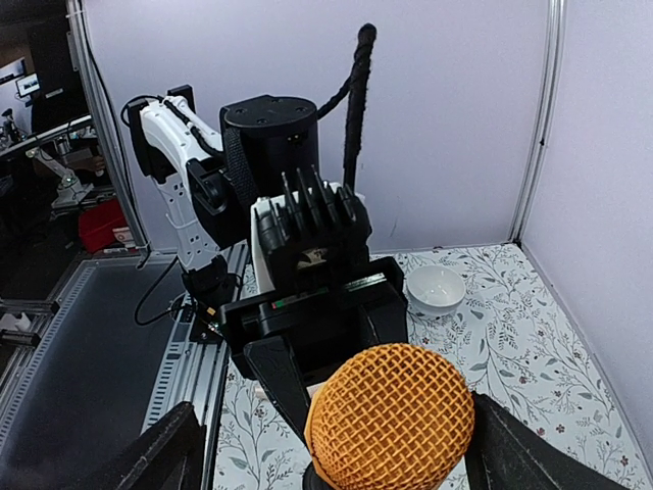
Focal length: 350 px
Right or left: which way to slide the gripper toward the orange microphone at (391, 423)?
right
